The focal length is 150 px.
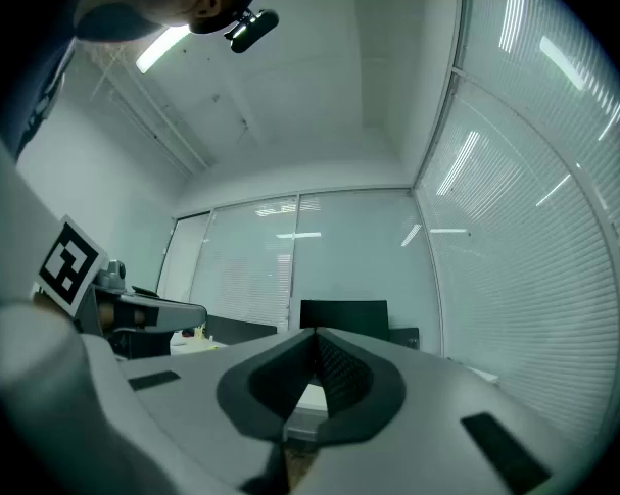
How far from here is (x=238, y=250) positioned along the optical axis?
161.9cm

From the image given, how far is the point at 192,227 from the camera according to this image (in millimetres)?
2033

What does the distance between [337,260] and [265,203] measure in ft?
3.702

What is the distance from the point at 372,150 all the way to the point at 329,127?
0.866m

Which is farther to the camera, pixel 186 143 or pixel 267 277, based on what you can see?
pixel 186 143

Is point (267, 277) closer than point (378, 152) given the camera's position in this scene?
Yes

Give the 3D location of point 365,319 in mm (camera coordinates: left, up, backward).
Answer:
(-380, -502, -973)

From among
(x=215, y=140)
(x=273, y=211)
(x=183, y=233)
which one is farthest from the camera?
(x=215, y=140)

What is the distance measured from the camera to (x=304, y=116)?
196.4cm

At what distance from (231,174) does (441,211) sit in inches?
111.36

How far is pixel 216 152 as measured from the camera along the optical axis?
8.143ft

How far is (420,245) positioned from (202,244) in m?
2.466

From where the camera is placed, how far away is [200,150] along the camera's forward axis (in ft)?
7.821

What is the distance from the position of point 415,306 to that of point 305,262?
1001 millimetres

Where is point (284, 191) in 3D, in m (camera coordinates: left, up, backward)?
(0.308, 0.676, -1.788)

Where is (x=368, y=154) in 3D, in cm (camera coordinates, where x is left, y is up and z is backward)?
(-75.8, 122.7, -178.2)

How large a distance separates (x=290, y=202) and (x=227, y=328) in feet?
4.786

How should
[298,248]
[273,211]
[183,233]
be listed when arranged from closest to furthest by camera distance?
[298,248], [273,211], [183,233]

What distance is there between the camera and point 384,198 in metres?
1.488

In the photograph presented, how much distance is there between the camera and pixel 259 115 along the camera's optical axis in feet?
6.309

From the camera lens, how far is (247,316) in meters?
1.302

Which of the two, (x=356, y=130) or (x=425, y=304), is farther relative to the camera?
(x=356, y=130)

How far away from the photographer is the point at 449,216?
0.889 meters
